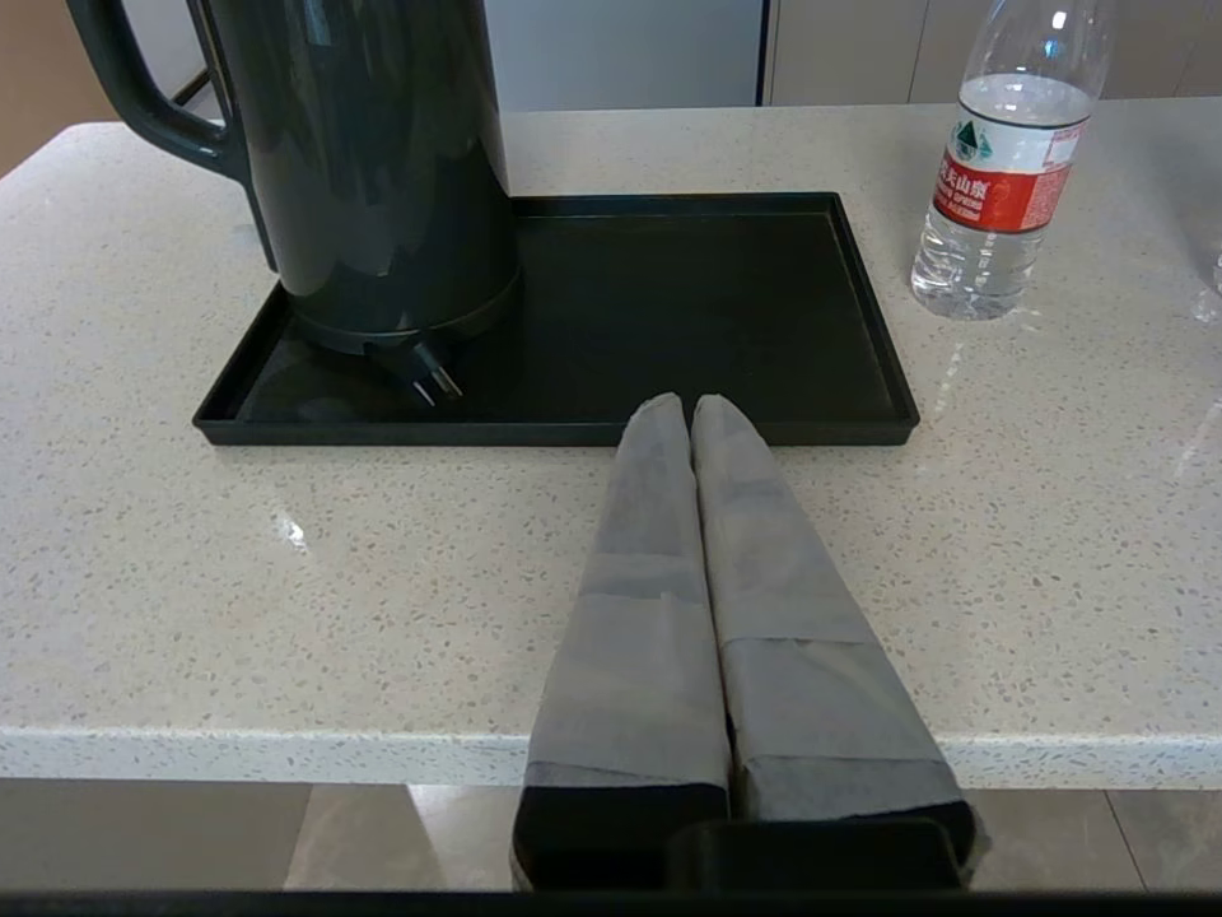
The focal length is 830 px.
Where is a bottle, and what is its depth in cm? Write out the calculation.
Location: (1036, 68)
Endpoints: (952, 131), (1067, 172)
Size in pixels = √((1067 − 952)² + (172 − 131)²) = 122 px
Real size ≈ 6.0 cm
Distance from the camera = focal length × real size ÷ size in pixels = 830 × 6.0 ÷ 122 = 40.8 cm
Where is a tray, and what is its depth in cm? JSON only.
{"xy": [696, 291], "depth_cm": 49.7}
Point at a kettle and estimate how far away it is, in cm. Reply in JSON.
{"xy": [358, 142], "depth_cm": 38.1}
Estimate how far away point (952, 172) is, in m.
0.426
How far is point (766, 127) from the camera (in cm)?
68.4
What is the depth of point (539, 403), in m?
0.426
